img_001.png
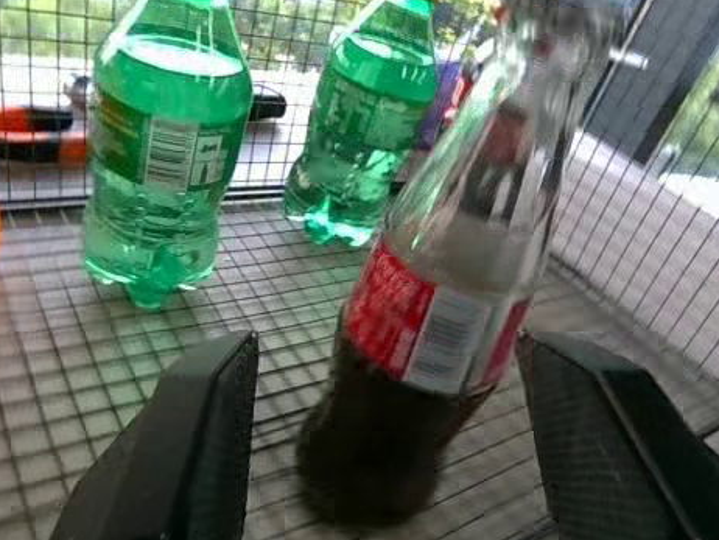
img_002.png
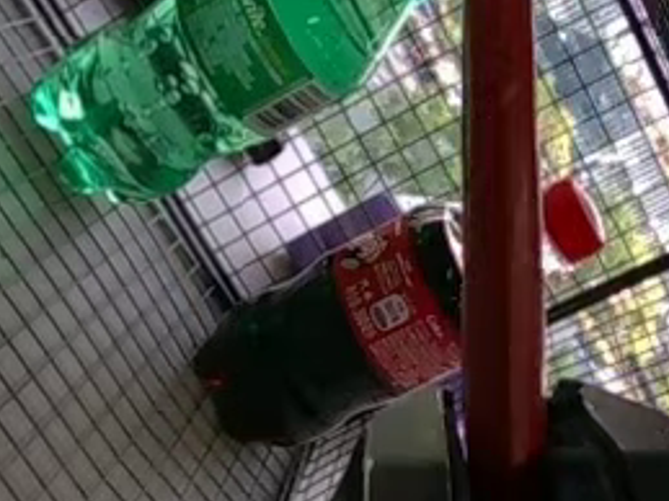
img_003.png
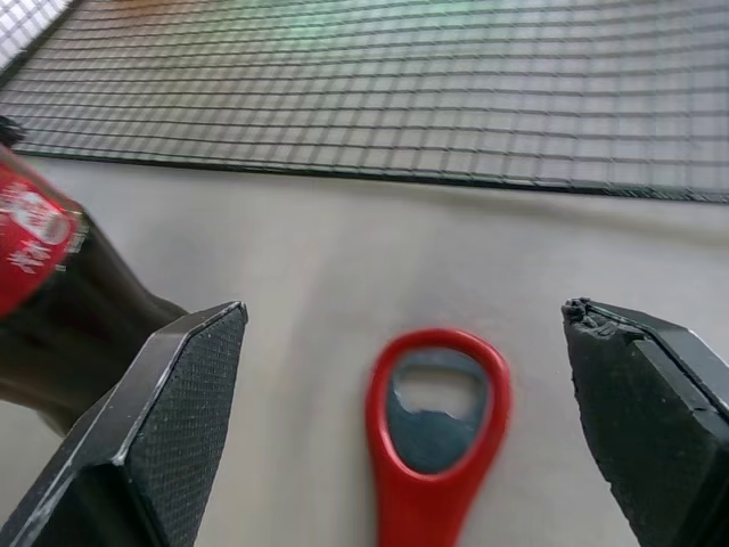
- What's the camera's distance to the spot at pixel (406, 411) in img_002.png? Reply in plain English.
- The z-distance from the camera to the spot at pixel (406, 411) in img_002.png is 3.3 in.
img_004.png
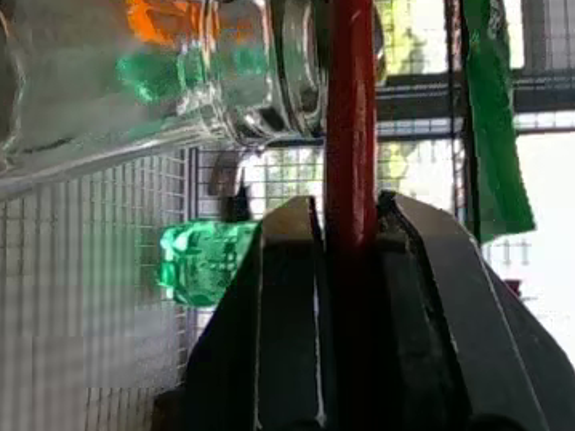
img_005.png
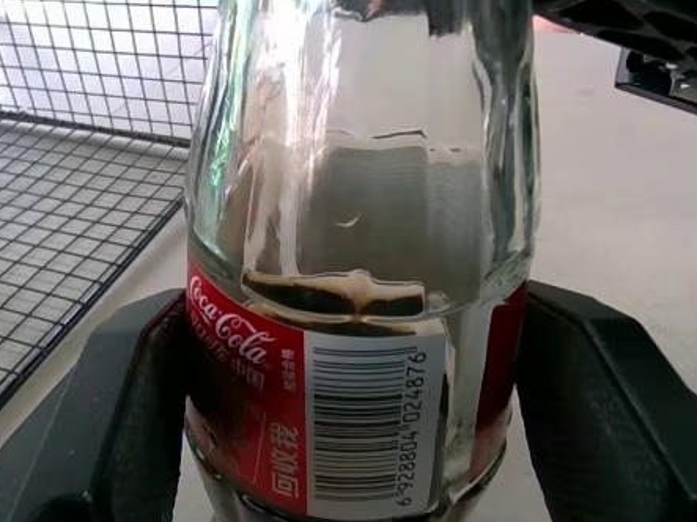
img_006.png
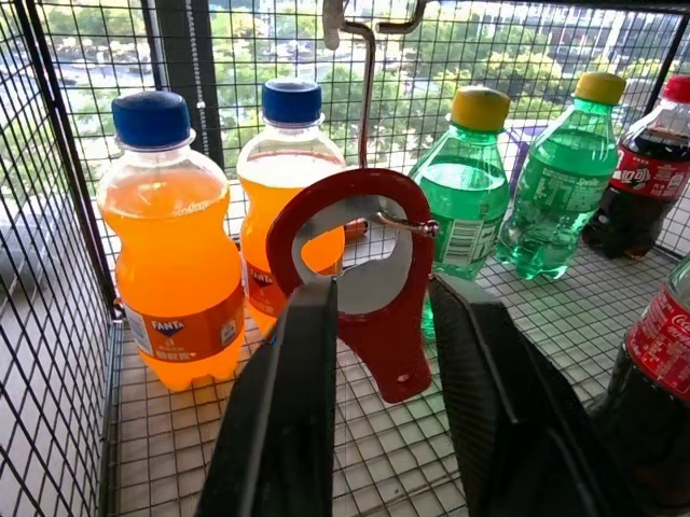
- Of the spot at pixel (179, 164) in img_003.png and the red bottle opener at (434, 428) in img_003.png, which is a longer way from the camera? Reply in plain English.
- Of the spot at pixel (179, 164) in img_003.png and the red bottle opener at (434, 428) in img_003.png, the more remote from the camera is the spot at pixel (179, 164) in img_003.png.
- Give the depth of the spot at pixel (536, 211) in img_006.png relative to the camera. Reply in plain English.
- The estimated depth of the spot at pixel (536, 211) in img_006.png from the camera is 13.2 in.
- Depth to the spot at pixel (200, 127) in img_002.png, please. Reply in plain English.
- The spot at pixel (200, 127) in img_002.png lies at roughly 14.2 in from the camera.
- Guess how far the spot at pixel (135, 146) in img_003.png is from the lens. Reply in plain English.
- In camera coordinates, the spot at pixel (135, 146) in img_003.png has a depth of 10.6 in.
